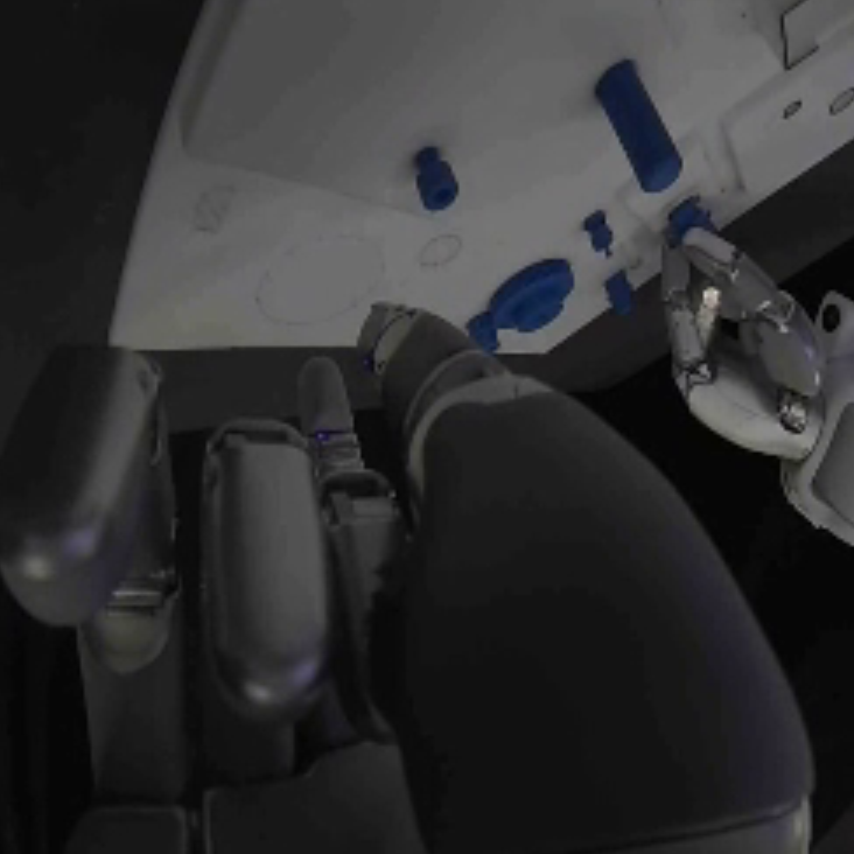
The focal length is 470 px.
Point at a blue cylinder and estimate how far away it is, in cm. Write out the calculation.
Location: (656, 159)
Edges: (609, 67), (667, 183)
Size in pixels = sqrt((667 - 609)^2 + (183 - 67)^2) = 130 px
Actual size: about 4.2 cm
Depth = focal length * actual size / size in pixels = 470 * 4.2 / 130 = 15.2 cm
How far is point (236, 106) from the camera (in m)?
0.11
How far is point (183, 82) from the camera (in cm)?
11.2
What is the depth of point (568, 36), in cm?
12.9
